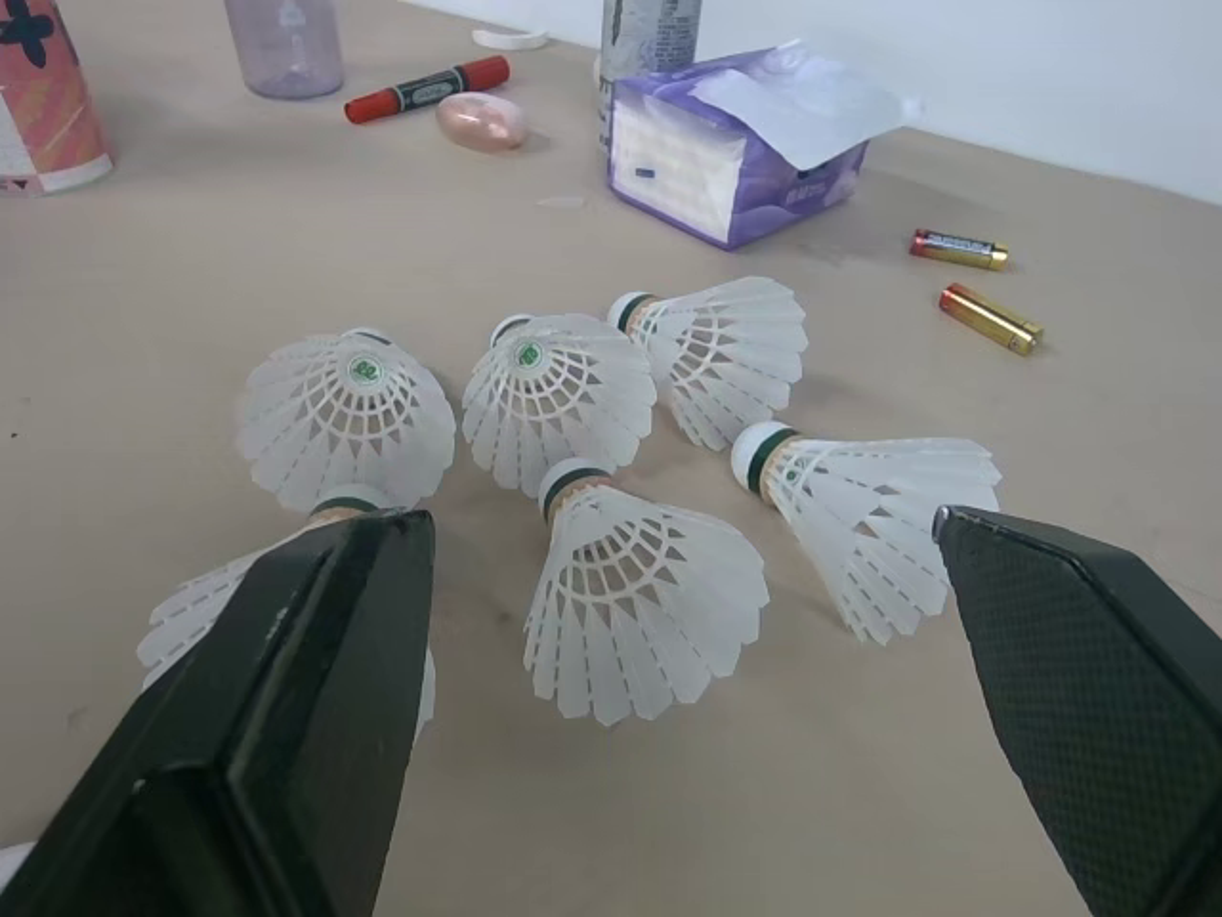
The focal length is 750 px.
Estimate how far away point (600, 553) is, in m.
0.198
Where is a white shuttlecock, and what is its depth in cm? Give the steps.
Pixel: (562, 390)
Endpoints: (464, 405), (652, 405)
Size in pixels = 652 - 464 = 188 px
Actual size ≈ 6.2 cm
Distance from the camera = focal length * actual size / size in pixels = 750 * 6.2 / 188 = 24.7 cm
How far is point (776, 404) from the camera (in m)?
0.268
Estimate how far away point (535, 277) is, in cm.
35.0
